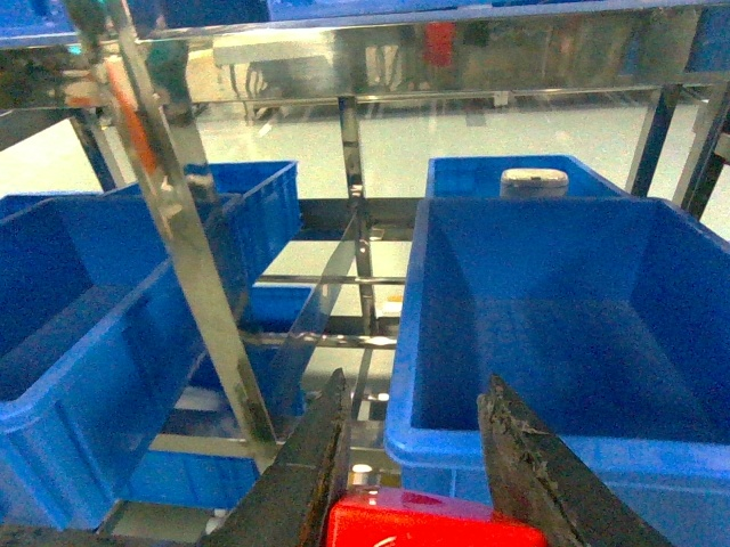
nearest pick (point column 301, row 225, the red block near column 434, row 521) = red block near column 434, row 521
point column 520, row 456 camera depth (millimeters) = 76
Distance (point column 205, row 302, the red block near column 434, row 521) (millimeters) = 358
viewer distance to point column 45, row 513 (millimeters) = 405
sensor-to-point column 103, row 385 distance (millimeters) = 428
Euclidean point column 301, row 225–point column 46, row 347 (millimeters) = 620
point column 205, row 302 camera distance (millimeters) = 393
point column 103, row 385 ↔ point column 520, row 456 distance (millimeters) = 458
